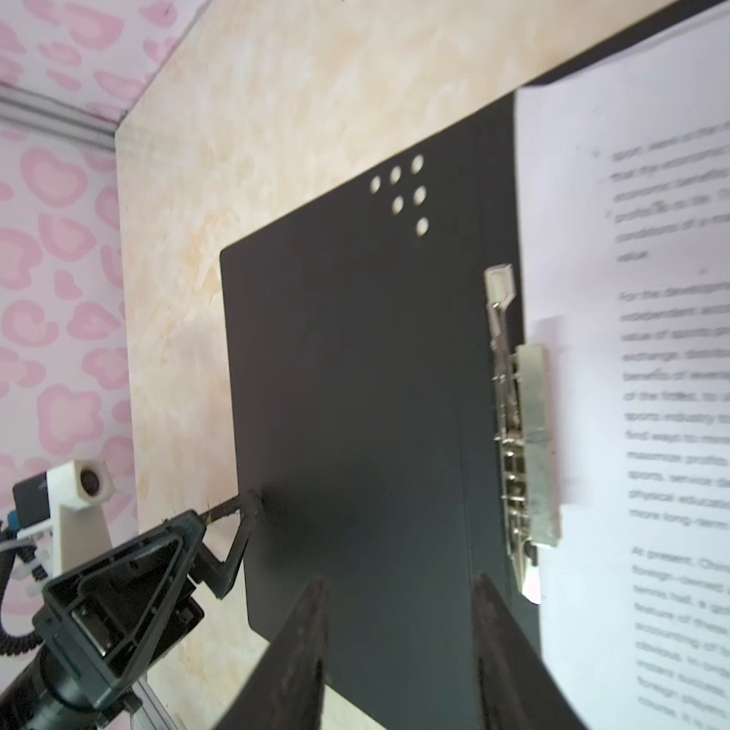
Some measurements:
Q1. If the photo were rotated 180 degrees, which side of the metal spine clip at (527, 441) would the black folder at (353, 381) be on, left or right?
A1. right

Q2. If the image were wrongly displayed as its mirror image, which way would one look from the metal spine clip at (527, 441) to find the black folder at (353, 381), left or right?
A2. right

